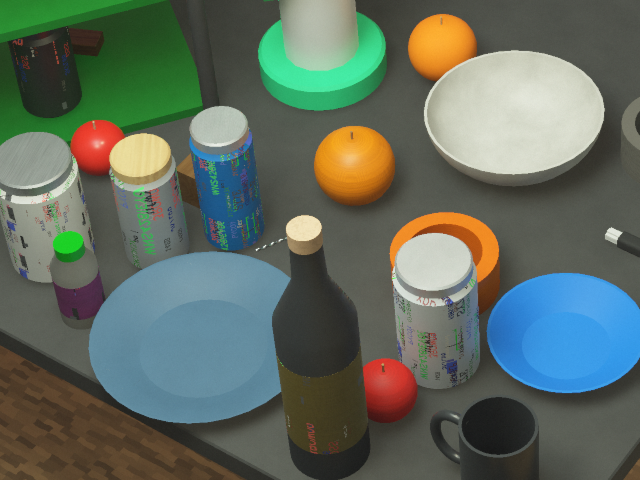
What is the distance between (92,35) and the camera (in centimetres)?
246.3

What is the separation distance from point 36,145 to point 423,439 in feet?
1.594

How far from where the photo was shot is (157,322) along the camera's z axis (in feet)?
7.184

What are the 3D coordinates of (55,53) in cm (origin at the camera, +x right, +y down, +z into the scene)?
(-28.1, -19.8, 233.1)

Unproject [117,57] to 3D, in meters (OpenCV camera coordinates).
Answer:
(-0.227, -0.204, 2.458)

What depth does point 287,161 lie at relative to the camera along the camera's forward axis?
2.339 m

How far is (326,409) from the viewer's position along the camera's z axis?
1967mm

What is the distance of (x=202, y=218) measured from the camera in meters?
2.243

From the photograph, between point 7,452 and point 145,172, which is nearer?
point 145,172

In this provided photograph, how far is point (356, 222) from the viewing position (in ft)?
7.444

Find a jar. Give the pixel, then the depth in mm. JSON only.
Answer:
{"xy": [148, 199], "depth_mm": 2162}

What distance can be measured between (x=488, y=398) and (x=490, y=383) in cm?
13.9

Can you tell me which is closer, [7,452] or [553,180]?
[553,180]

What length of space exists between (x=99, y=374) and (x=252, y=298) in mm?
178

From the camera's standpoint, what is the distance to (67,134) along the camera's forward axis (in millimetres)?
2378

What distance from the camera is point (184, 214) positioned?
7.318 ft

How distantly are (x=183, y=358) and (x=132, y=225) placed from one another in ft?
0.481

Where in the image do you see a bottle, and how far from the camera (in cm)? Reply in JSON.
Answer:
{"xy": [319, 363], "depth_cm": 192.0}

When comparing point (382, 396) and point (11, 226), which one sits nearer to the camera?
point (382, 396)
